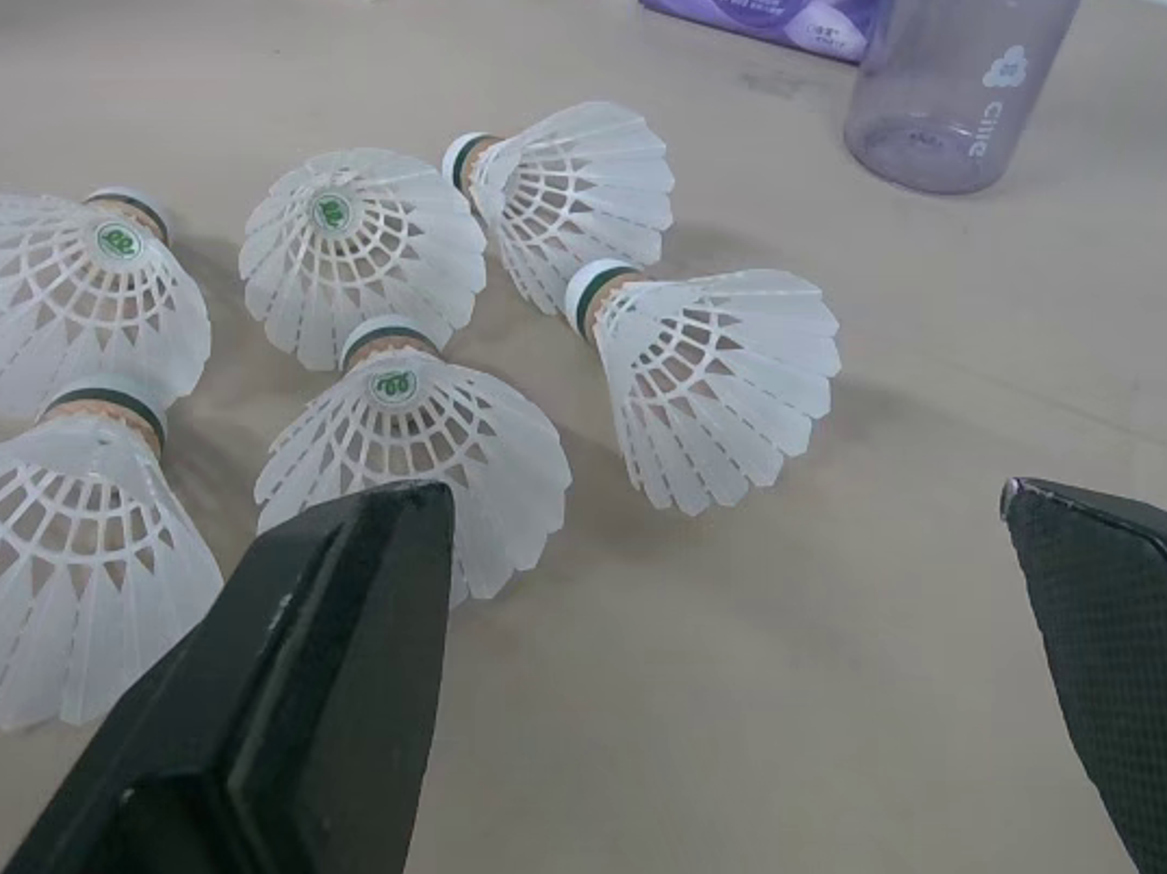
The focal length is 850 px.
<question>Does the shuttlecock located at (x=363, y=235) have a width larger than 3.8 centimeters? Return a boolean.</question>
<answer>true</answer>
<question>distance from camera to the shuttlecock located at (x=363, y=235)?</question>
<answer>approximately 24.2 centimeters</answer>
